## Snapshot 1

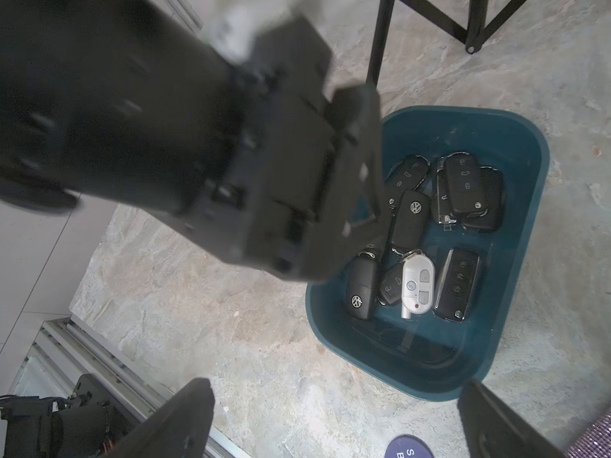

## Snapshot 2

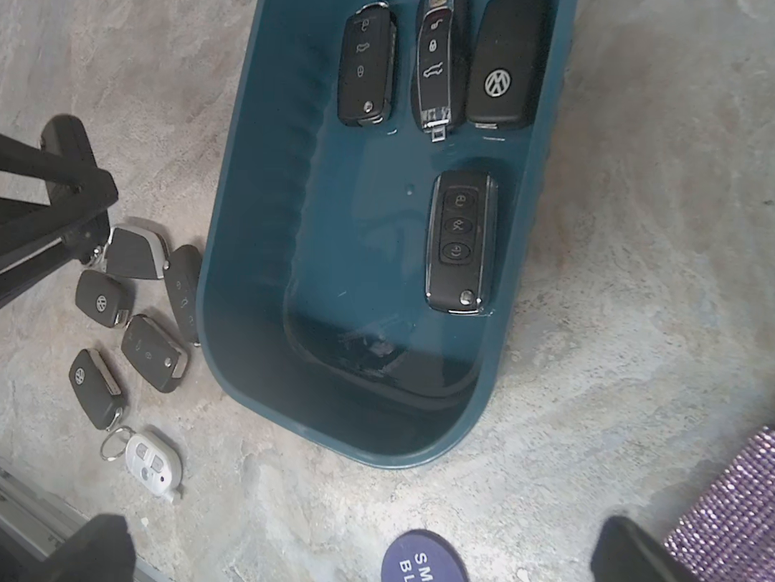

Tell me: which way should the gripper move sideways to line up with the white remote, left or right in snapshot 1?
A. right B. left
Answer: A. right
